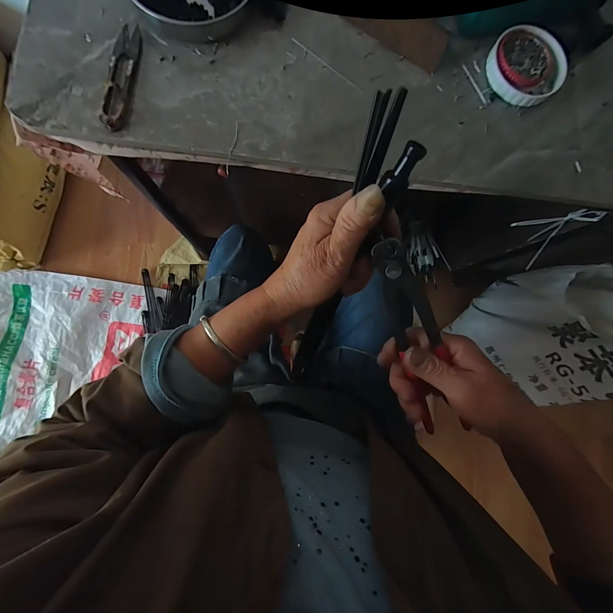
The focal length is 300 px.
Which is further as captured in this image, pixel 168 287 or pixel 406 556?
pixel 168 287

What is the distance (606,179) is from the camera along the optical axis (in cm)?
35.7

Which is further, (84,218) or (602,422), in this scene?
(602,422)

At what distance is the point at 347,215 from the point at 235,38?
11.42 inches

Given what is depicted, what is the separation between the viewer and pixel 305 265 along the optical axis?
0.226m

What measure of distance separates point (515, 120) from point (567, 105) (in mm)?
77

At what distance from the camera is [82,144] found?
0.321 meters

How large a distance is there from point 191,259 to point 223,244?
52.9cm

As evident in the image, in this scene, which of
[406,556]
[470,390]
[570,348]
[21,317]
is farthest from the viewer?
[21,317]

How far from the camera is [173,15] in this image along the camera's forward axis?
12.22 inches

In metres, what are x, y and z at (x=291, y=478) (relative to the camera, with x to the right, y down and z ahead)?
(-0.012, 0.131, 0.226)

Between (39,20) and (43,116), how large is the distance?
4.33 inches

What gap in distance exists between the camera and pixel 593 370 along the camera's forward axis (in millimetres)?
746

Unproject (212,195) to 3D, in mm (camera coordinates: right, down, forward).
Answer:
(-294, -349, 936)

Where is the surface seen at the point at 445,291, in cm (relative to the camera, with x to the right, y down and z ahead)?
(52.9, -5.8, 113.1)

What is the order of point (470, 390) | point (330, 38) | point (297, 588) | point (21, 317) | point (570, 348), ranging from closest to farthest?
1. point (297, 588)
2. point (470, 390)
3. point (330, 38)
4. point (570, 348)
5. point (21, 317)

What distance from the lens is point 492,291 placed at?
0.997m

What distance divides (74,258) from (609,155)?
135.0cm

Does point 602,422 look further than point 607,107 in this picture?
Yes

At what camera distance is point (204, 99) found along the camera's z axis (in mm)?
320

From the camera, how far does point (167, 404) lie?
0.235 m

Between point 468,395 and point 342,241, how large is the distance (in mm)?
156

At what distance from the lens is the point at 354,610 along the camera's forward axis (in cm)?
14.8
